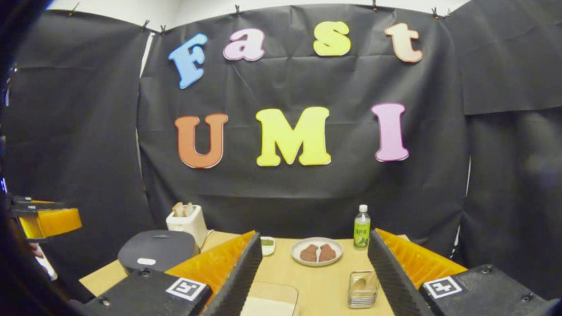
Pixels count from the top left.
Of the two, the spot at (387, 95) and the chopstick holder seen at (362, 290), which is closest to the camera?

The chopstick holder seen at (362, 290), by the look of it.

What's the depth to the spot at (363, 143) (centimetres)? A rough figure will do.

Looks like 97 cm.

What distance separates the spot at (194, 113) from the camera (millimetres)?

Roughly 1070 mm from the viewpoint.

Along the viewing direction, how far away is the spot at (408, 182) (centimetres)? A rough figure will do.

I'd estimate 93 cm.

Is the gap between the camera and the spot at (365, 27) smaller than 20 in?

Nope

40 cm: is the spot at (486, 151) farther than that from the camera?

Yep

